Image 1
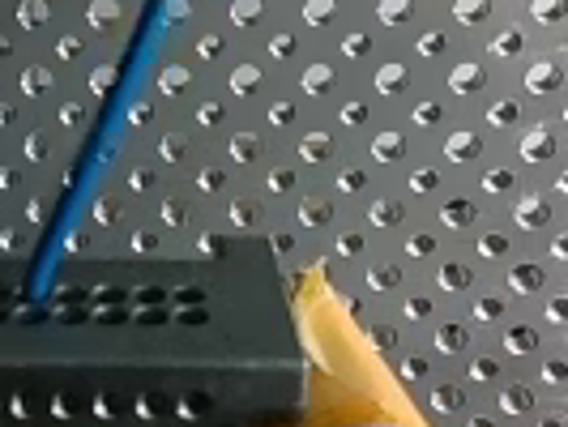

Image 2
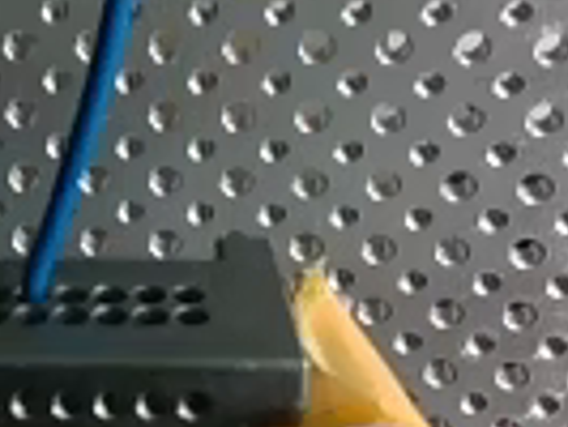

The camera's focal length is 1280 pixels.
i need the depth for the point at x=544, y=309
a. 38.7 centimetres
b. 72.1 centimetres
a. 38.7 centimetres
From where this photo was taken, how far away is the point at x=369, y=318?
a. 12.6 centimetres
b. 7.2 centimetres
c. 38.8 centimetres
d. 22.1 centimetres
c. 38.8 centimetres
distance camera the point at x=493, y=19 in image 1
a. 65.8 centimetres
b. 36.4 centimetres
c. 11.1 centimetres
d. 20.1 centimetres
b. 36.4 centimetres
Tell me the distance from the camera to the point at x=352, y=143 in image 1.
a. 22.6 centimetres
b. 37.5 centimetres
b. 37.5 centimetres
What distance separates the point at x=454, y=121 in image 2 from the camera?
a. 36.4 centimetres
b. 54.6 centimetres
a. 36.4 centimetres
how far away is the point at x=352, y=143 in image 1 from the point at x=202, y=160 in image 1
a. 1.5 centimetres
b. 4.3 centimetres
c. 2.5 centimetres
b. 4.3 centimetres
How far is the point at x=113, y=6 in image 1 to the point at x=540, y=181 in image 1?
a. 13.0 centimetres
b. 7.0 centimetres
a. 13.0 centimetres
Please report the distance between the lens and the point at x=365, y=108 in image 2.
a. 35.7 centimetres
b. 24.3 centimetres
a. 35.7 centimetres
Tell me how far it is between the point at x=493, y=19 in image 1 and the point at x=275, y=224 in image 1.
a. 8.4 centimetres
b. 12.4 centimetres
a. 8.4 centimetres
